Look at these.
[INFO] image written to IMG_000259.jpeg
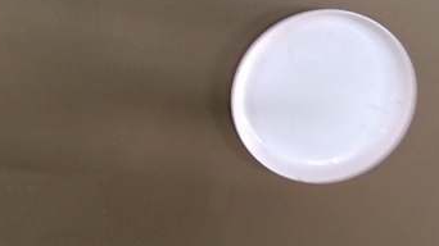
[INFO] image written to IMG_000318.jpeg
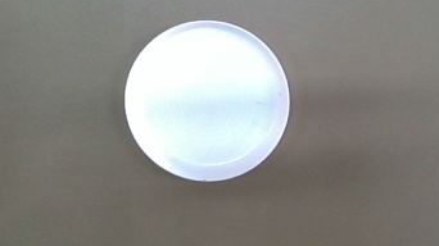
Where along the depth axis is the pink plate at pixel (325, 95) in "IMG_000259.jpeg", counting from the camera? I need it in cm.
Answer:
The distance from the camera to the pink plate at pixel (325, 95) in "IMG_000259.jpeg" is 51.5 centimeters.
